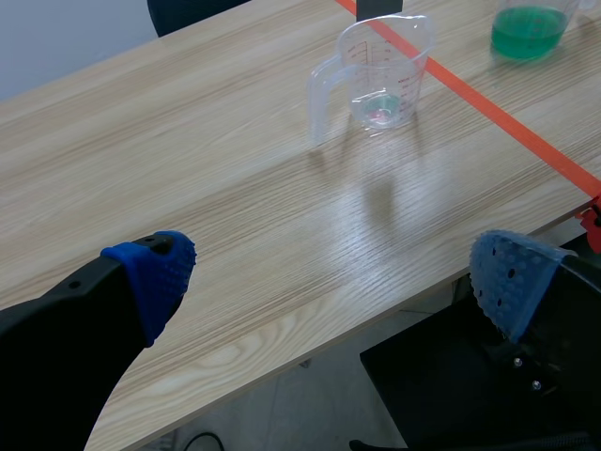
1. What depth would a depth sensor at the camera report for point (x=532, y=286)?
a: 13.6 cm
b: 8.6 cm
b: 8.6 cm
2. Distance of the bench at (x=189, y=169) from the lens?
a: 83.5 cm
b: 42.3 cm
b: 42.3 cm
3. Tell me the distance from the viewpoint to point (x=509, y=152).
a: 23.4 cm
b: 36.1 cm
b: 36.1 cm
4. For point (x=320, y=300) and point (x=409, y=129), which is farther from the camera?
a: point (x=320, y=300)
b: point (x=409, y=129)
b: point (x=409, y=129)
5. Is the separation between point (x=348, y=46) and the camera under 80 cm?
a: Yes
b: No
a: Yes
6. Estimate the camera's range to point (x=163, y=211).
a: 85.3 cm
b: 184.9 cm
c: 39.4 cm
d: 18.2 cm
c: 39.4 cm
